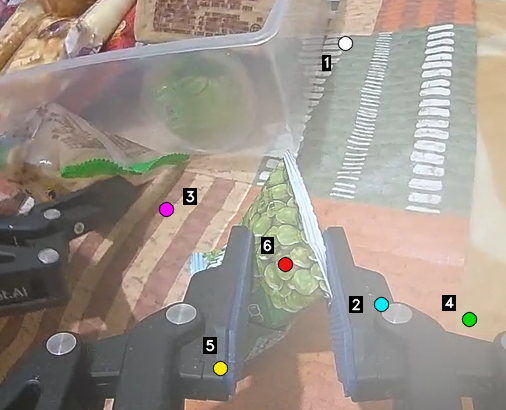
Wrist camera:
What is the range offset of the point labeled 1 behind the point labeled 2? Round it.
0.14 metres
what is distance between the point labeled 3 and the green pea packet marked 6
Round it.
0.10 metres
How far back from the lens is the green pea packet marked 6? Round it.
0.11 metres
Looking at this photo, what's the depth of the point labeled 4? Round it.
0.12 metres
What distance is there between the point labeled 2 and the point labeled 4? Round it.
0.06 metres
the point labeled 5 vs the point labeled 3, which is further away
The point labeled 3
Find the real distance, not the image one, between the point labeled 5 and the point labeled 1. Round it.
0.21 metres
